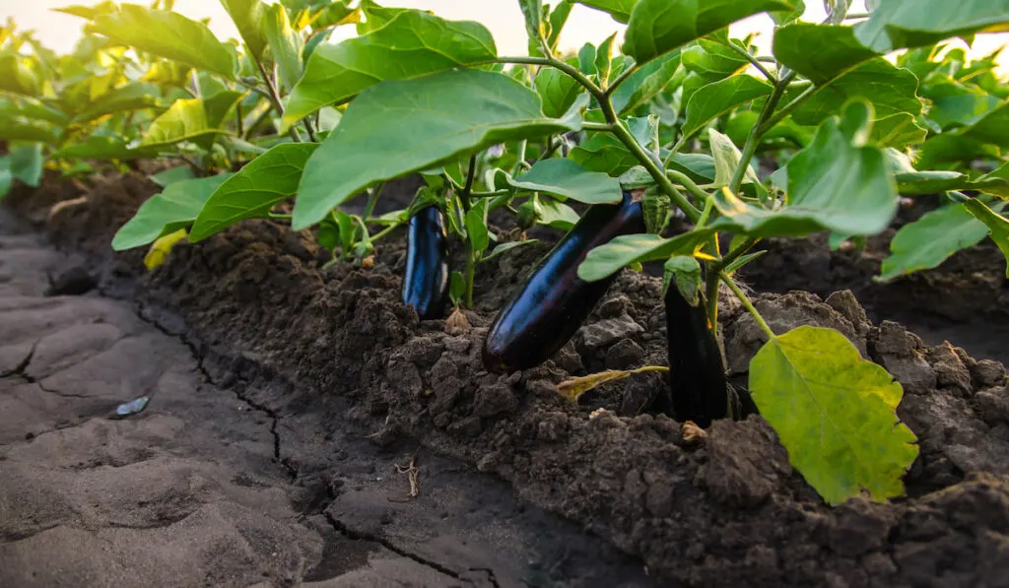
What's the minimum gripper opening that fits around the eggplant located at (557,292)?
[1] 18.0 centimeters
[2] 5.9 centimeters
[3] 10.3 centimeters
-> 2
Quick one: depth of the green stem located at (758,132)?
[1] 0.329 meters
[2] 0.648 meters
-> 2
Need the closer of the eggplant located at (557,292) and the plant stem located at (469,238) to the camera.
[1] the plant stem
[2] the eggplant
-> 2
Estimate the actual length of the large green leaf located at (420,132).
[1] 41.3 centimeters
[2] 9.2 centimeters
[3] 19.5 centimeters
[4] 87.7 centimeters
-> 3
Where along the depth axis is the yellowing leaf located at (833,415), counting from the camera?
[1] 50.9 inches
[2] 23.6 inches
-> 2
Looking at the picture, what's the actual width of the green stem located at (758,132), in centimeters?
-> 1.0 centimeters.
